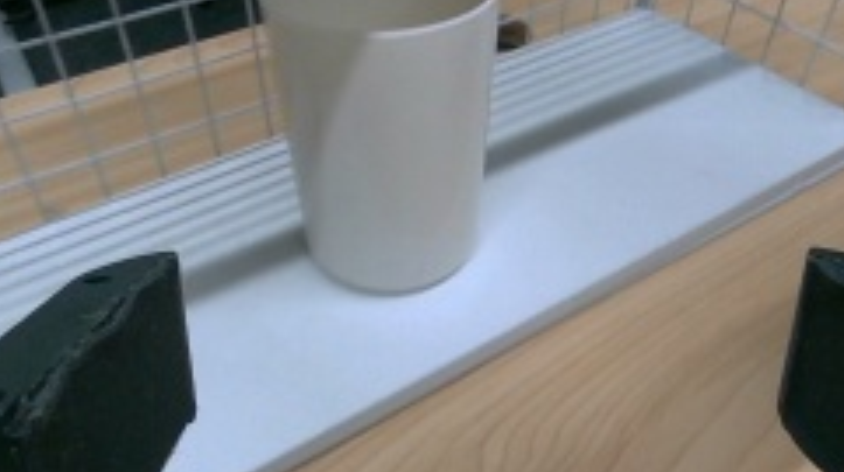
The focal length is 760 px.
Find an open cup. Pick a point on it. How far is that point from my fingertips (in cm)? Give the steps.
Where the fingertips would meet: at (506, 325), depth ≈ 11.2 cm
Open cup: at (383, 103), depth ≈ 21.8 cm
Forward = object depth − fingertip depth = 21.8 − 11.2 = 10.6 cm
Right of the fingertips ≈ -2.6 cm
Down from the fingertips ≈ -6.2 cm
Straight-line distance = √(forward² + right² + down²) = √(10.6² + (-2.6)² + (-6.2)²) = 12.6 cm
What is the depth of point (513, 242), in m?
0.30
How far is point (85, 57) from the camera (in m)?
1.69
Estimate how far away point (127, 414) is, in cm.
8.1
